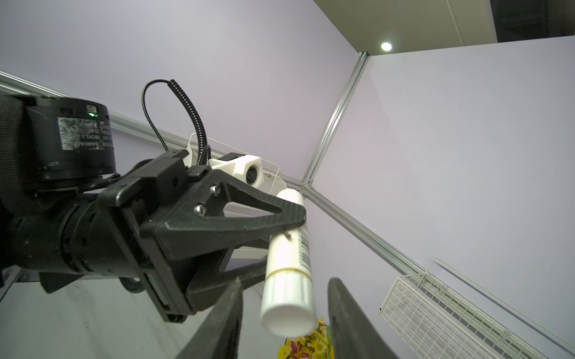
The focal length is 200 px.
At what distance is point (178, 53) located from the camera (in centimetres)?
51.5

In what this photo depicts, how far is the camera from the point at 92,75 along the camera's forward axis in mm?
449

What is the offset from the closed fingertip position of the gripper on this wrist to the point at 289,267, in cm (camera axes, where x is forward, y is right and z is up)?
(0.3, 0.2, 0.9)

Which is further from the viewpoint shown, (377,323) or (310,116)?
(310,116)

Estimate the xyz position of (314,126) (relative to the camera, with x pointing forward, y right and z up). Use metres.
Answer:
(0.811, 0.124, 0.183)

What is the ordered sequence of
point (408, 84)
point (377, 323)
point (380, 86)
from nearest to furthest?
1. point (377, 323)
2. point (408, 84)
3. point (380, 86)

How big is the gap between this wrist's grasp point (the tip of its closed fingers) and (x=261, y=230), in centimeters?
3.2

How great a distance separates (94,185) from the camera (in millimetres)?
154

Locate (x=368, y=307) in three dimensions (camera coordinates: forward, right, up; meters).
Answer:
(0.569, 0.240, -0.350)

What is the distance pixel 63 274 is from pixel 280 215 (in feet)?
0.581

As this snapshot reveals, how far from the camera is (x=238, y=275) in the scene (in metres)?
0.131

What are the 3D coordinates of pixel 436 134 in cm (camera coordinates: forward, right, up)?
(54.1, 40.9, 10.3)

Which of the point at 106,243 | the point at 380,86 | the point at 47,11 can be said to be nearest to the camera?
the point at 106,243

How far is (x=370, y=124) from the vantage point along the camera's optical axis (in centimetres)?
71.1

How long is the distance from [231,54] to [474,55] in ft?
2.103

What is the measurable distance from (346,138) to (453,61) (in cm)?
35.8

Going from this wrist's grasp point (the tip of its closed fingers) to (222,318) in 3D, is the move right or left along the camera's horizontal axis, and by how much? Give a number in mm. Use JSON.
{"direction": "left", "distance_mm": 22}

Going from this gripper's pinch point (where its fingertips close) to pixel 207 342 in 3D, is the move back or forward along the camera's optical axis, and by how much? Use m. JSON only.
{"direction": "back", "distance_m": 0.034}

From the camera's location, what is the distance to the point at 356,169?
28.01 inches

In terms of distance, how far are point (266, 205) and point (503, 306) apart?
1.766 ft

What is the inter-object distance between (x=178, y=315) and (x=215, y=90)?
562 millimetres

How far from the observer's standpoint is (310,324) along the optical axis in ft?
0.291

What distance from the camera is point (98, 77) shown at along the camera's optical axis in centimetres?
45.4

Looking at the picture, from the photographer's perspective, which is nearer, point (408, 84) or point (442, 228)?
point (442, 228)

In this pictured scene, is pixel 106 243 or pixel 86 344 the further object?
pixel 86 344

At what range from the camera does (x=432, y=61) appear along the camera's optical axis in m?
0.593

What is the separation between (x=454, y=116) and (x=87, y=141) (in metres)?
0.700
